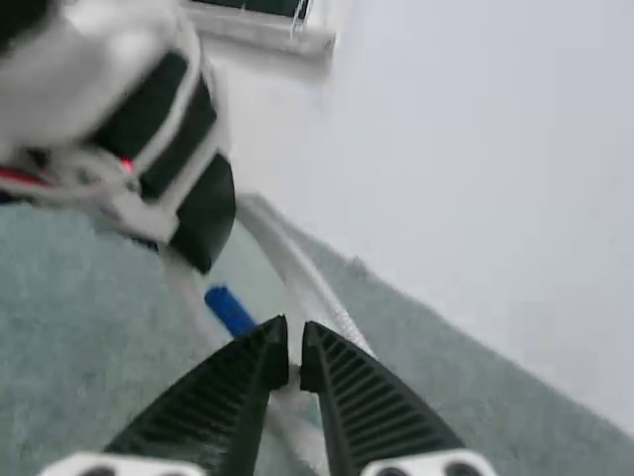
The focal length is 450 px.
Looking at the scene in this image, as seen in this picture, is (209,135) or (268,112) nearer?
(209,135)

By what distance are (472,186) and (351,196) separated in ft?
0.563

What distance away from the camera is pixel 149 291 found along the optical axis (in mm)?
451

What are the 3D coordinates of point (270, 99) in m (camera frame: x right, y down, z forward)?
(-0.085, -0.209, 0.675)

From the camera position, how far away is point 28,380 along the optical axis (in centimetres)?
31.5

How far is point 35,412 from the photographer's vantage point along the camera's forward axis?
0.293 m

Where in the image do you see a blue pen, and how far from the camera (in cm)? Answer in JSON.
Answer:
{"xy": [231, 308], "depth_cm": 15.9}

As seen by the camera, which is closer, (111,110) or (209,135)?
(111,110)

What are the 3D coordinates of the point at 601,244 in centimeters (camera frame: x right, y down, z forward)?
(24.9, 0.5, 40.6)

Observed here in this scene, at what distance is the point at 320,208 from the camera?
64.4 cm

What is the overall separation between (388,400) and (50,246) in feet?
1.644

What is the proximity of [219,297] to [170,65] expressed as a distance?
79mm

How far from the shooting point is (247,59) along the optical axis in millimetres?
697

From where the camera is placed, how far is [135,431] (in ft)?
0.260

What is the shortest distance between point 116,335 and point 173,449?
1.124ft

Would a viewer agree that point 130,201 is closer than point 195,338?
Yes

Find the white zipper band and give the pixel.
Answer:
[296,273]

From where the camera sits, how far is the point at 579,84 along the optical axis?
1.302 feet

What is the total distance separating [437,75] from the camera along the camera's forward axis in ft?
1.596
